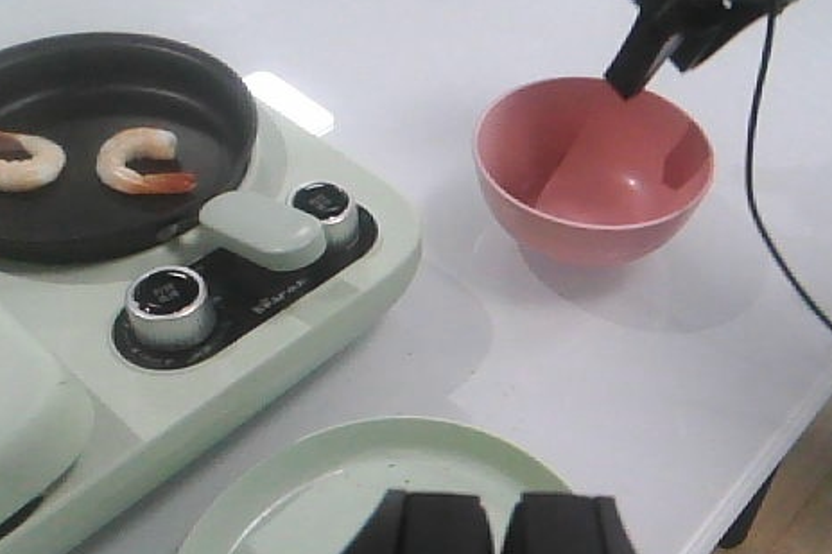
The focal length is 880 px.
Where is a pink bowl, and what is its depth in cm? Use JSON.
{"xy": [590, 173], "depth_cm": 54.5}
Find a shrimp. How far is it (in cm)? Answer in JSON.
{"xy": [11, 176], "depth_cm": 43.6}
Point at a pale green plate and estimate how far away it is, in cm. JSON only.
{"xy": [278, 526], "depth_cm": 38.7}
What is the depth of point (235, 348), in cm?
38.1
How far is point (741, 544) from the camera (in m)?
1.315
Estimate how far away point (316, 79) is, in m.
0.615
